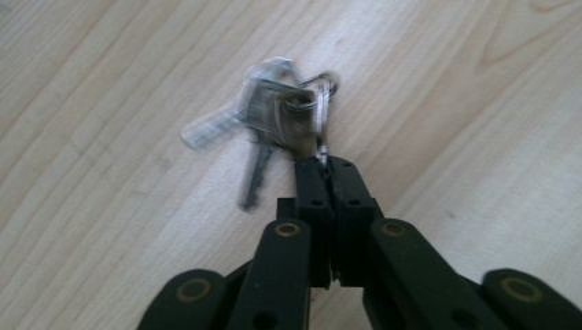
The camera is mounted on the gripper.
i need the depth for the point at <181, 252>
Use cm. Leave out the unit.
12.0
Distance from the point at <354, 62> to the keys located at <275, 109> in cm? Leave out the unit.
4.2
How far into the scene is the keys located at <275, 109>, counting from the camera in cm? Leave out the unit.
9.7
